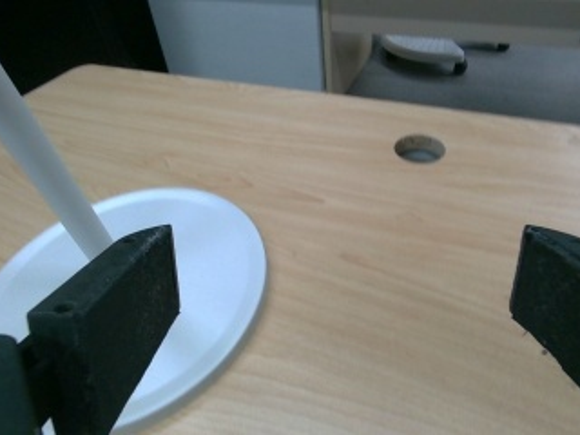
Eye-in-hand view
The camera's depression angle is 44 degrees.
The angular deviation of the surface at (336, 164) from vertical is 90 degrees.
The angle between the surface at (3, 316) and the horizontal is 3 degrees.
